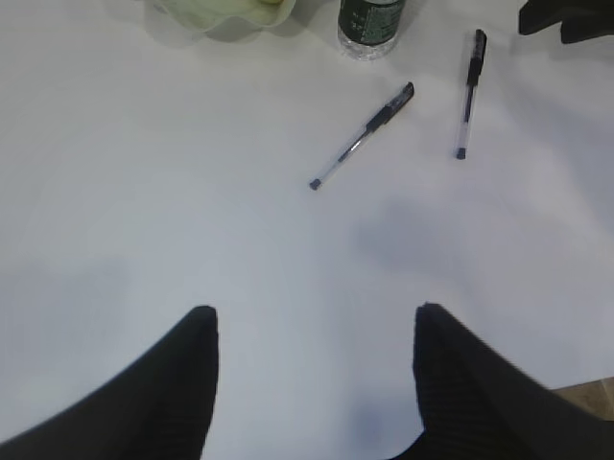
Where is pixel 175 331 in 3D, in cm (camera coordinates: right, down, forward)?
(-2.9, 2.5, 10.3)

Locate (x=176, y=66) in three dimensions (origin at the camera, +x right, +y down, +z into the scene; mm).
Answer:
(-131, -147, 472)

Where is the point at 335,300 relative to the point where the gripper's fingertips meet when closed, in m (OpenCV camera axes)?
(0.022, 0.043, 0.288)

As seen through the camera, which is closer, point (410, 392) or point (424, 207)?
point (410, 392)

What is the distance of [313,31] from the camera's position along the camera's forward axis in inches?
19.45

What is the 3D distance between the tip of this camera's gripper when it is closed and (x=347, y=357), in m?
0.289

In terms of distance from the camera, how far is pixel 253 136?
45.2cm

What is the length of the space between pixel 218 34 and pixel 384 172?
8.77 inches

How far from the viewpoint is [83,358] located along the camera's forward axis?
0.383m

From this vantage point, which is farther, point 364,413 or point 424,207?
point 424,207

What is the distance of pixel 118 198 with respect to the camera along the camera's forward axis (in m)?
0.426

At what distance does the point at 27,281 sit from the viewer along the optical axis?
40.0 centimetres

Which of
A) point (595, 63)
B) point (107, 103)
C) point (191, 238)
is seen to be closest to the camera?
point (191, 238)

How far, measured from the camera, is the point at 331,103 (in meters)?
0.468

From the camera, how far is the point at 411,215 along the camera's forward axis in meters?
0.436

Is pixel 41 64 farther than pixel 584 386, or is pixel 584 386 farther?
pixel 41 64

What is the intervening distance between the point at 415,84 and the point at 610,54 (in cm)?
21.7

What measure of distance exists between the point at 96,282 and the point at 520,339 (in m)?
0.364

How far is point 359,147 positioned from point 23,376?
34.5cm

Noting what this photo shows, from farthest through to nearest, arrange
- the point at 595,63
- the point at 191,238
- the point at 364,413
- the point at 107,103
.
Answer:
the point at 595,63 → the point at 107,103 → the point at 191,238 → the point at 364,413

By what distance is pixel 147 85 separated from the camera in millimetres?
463

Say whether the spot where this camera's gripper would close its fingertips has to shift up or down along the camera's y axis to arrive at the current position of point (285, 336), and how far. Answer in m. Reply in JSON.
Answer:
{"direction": "down", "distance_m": 0.071}

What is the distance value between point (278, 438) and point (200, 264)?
6.09 inches

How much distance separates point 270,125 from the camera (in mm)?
457

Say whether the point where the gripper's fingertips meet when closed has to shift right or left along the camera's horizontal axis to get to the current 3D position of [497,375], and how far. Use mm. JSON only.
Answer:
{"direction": "right", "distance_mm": 31}

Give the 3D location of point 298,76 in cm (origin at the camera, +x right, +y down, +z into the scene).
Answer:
(-0.9, -13.9, 47.6)

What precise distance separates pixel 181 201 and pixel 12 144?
0.165m
